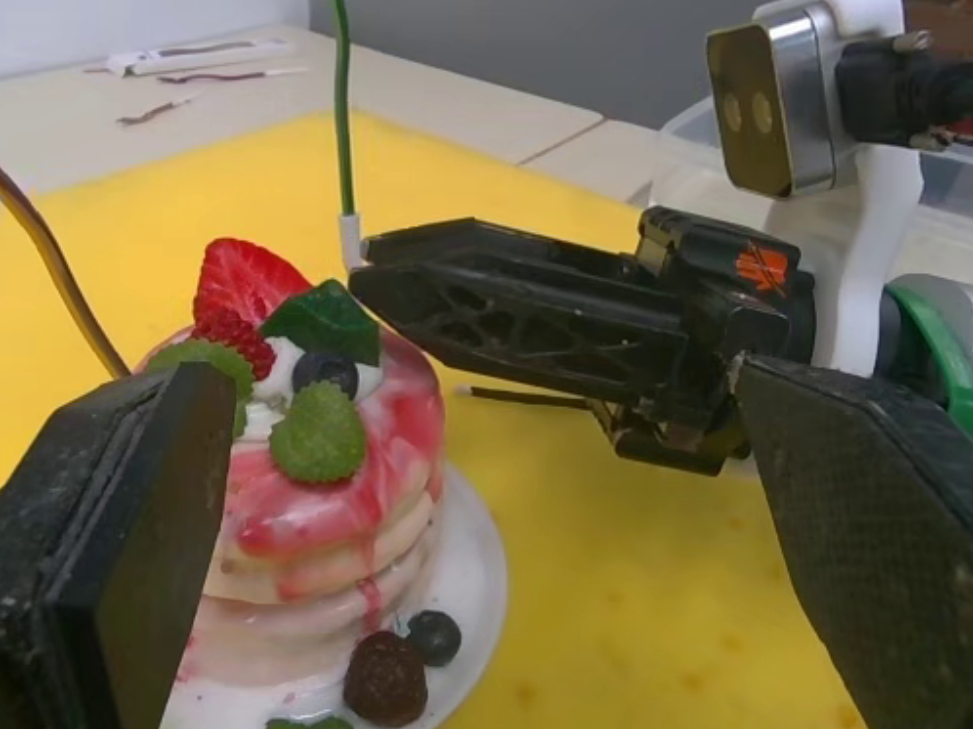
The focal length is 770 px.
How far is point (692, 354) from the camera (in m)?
0.17
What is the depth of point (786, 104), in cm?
15.8
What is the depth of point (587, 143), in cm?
58.5
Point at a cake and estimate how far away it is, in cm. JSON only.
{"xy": [323, 554], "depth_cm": 15.7}
